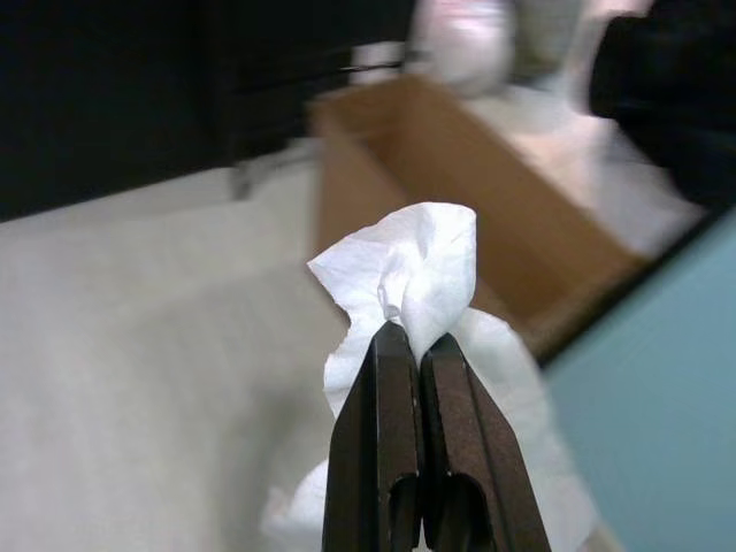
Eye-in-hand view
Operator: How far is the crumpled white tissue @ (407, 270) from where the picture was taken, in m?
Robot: Around 0.107 metres
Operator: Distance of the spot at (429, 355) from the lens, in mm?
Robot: Around 85 millimetres
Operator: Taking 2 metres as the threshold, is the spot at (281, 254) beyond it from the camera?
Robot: No
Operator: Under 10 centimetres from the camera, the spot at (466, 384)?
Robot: Yes
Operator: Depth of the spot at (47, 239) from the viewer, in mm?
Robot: Around 900 millimetres
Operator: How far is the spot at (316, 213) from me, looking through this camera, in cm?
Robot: Around 78.1 centimetres
